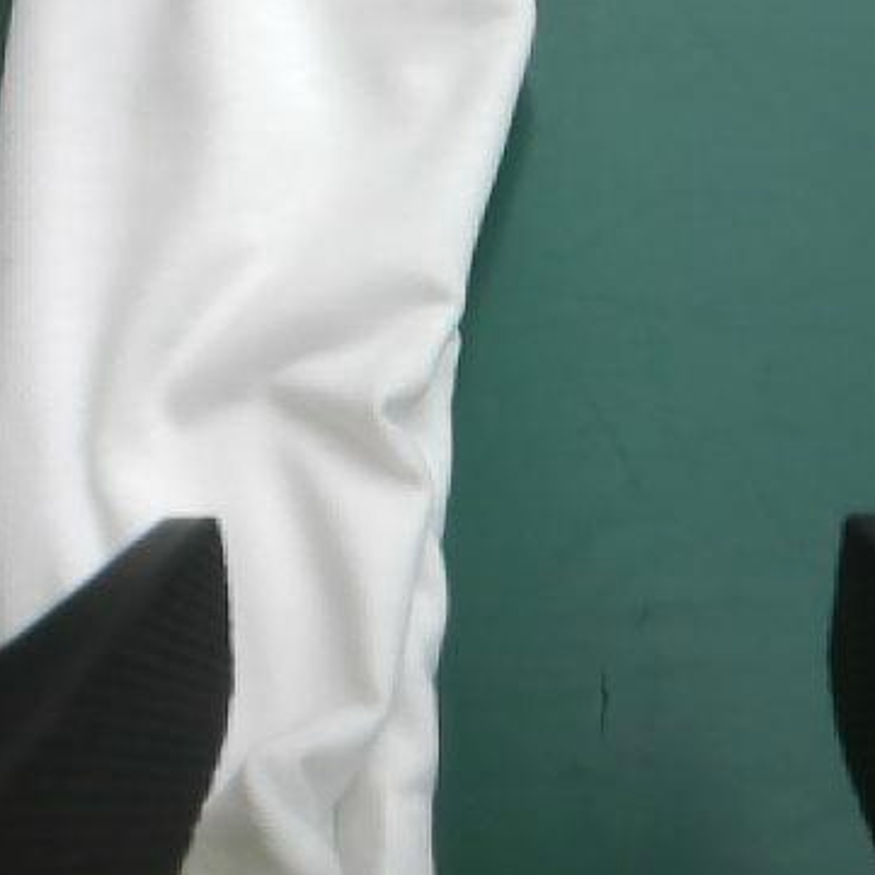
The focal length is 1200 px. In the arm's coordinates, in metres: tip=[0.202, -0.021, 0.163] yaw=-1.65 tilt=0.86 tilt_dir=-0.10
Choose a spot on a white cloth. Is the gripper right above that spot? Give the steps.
White cloth: at (272, 30)
Going straight down, the gripper lands at: (533, 731)
Offset right in the image ≈ -0.053 m
Offset up in the image ≈ 0.143 m
Image right, in the arm's axes = (cos(yaw), sin(yaw)) = (cos(-1.65), sin(-1.65)) = (-0.079, -0.997)
Image up, in the arm's axes = (-sin(yaw), cos(yaw)) = (0.997, -0.079)
Move = offset right * image right + offset up * image up = -0.053 * (-0.079, -0.997) + 0.143 * (0.997, -0.079) = (0.147, 0.042) m
New position = tip + move = (0.202, -0.021) + (0.147, 0.042) = (0.349, 0.021) m
Distance to move = sqrt(0.147^2 + 0.042^2) = 0.153 m
Lined up (within 0.02 m)? 0.153 >= 0.02, so no
